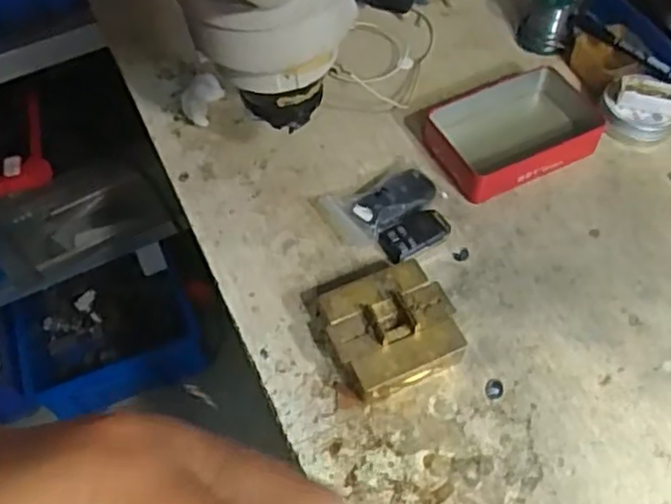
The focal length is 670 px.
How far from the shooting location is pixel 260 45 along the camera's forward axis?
0.399 meters

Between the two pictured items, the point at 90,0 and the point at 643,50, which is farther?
the point at 90,0

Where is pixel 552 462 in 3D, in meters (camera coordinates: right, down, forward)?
(0.140, 0.136, 0.436)

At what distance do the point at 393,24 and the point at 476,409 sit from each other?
1.285 feet

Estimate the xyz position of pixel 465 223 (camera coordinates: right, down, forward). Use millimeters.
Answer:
(105, -23, 543)

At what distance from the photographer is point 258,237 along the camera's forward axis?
1.804 feet

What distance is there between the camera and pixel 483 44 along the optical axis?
667 millimetres

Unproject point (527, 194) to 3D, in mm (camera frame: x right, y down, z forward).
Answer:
(161, -48, 565)

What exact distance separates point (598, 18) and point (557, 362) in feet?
1.106

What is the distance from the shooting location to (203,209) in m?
0.566

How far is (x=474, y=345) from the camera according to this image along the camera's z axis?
488mm

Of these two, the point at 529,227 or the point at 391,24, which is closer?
the point at 529,227

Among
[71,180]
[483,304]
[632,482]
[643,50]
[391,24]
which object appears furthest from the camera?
[71,180]

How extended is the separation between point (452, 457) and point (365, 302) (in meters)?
0.120

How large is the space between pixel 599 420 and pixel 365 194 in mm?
235

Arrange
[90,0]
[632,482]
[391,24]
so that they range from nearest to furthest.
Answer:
[632,482] < [391,24] < [90,0]

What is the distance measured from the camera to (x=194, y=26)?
40.9 cm

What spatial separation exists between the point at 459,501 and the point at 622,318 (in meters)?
0.181

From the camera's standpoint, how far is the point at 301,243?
544mm

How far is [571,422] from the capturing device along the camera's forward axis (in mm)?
451

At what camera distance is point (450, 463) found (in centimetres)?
44.1

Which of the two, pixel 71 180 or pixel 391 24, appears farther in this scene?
pixel 71 180

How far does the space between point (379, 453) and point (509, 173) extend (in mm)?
249
